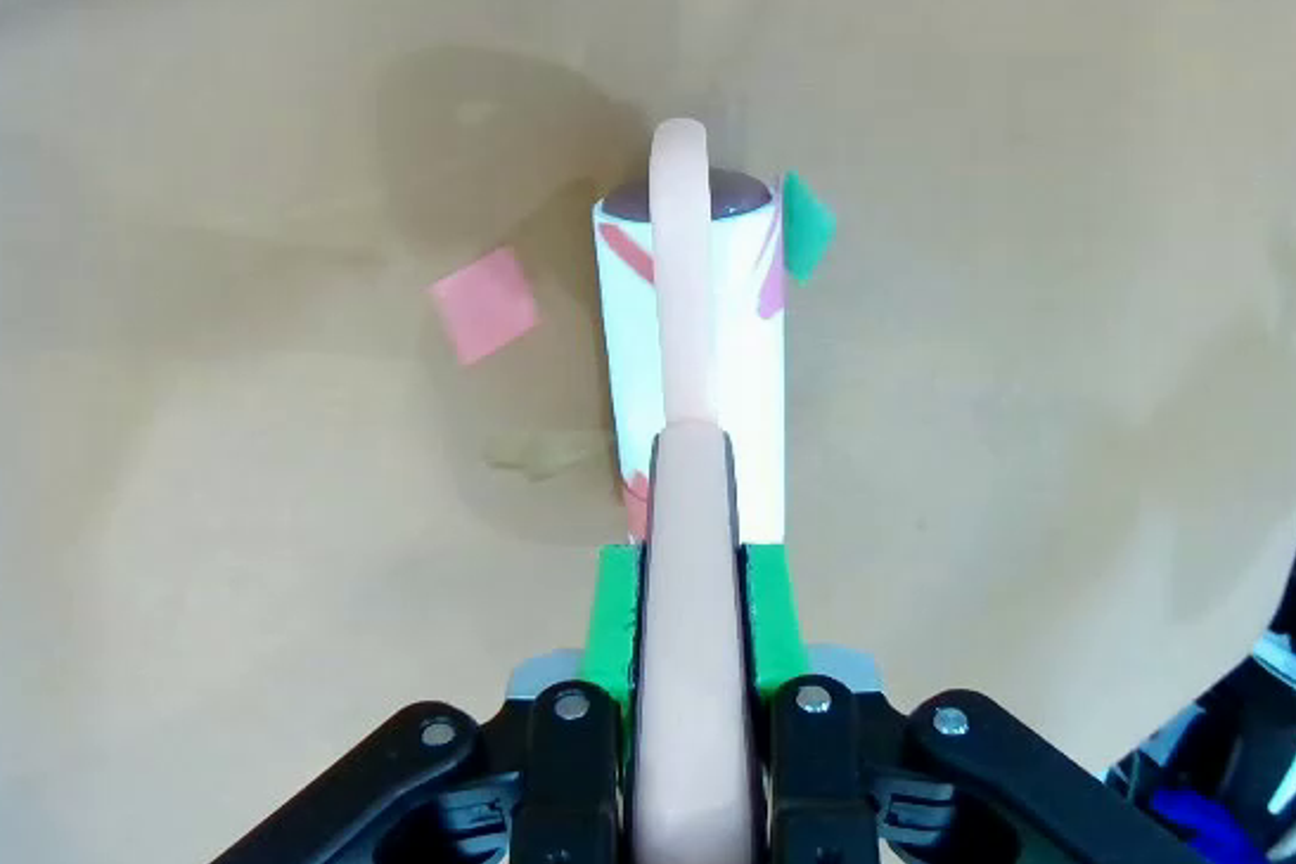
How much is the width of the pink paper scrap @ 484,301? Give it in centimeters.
About 2.4 centimeters across.
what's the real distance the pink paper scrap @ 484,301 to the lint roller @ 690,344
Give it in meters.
It's about 0.076 meters.
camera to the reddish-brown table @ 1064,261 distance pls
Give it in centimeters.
31.1 centimeters.
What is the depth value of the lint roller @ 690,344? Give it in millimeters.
Looks like 160 millimeters.
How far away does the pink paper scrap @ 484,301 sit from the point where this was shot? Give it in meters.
Maybe 0.214 meters.
